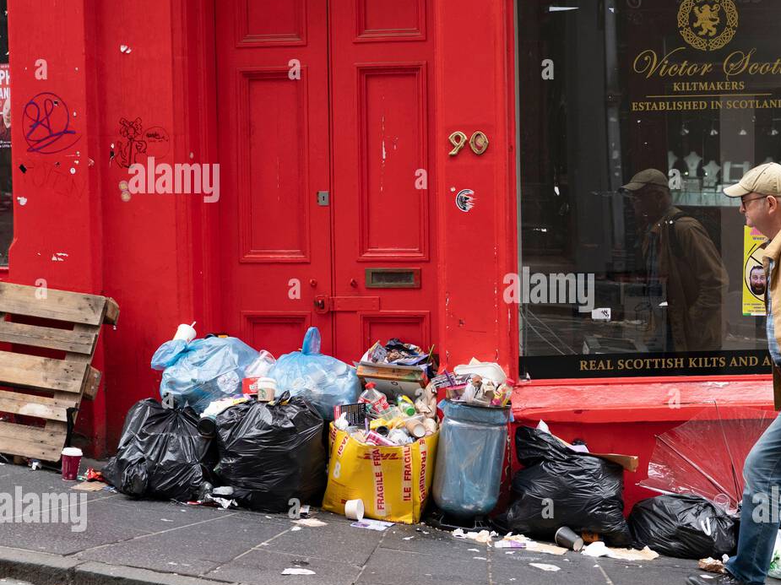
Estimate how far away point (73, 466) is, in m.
6.930
